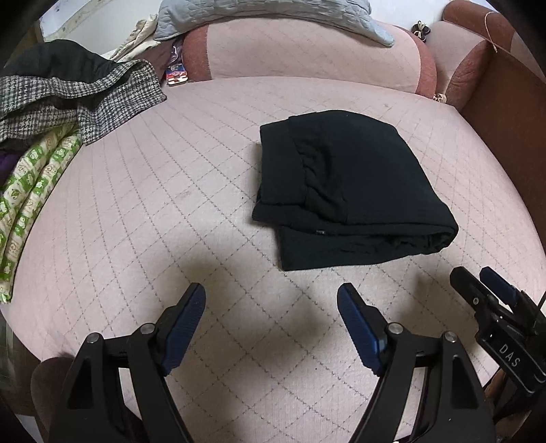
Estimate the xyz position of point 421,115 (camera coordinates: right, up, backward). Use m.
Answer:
(0.355, 0.267, -0.347)

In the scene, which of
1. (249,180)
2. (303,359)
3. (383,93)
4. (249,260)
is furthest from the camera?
(383,93)

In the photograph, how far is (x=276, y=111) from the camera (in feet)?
1.061

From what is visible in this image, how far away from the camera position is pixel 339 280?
0.173 m

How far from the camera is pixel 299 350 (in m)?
0.143

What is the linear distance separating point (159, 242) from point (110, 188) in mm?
155

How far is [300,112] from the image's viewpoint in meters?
0.320

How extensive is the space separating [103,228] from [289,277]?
237mm

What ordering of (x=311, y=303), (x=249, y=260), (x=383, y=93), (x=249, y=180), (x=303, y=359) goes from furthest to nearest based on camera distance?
(x=383, y=93) > (x=249, y=180) > (x=249, y=260) > (x=311, y=303) > (x=303, y=359)

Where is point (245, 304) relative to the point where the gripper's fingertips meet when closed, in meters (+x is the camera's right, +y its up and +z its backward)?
(-0.021, -0.028, -0.034)

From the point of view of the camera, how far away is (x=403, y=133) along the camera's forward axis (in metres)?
0.296

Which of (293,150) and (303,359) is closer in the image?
(303,359)

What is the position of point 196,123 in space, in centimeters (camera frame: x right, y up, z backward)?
(-12.9, 18.1, -31.5)

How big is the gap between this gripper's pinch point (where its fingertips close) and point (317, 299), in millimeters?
57

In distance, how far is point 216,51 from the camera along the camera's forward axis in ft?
1.345

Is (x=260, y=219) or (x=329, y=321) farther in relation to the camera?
(x=260, y=219)

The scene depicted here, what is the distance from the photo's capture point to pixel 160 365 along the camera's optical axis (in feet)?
0.180

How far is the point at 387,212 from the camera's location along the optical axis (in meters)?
0.153

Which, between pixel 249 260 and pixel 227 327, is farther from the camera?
pixel 249 260

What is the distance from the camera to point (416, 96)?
1.382 ft

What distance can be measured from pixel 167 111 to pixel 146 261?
0.347 m

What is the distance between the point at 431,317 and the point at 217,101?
484mm

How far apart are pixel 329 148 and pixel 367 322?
0.158 metres

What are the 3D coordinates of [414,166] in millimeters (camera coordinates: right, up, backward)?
(162, 70, -191)

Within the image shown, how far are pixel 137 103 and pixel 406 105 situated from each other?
0.661 meters

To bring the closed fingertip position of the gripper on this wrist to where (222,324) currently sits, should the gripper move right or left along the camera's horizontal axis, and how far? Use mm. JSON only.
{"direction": "left", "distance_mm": 39}

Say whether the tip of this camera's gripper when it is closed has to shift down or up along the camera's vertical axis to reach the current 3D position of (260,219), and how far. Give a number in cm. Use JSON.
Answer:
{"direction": "up", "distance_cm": 4.2}
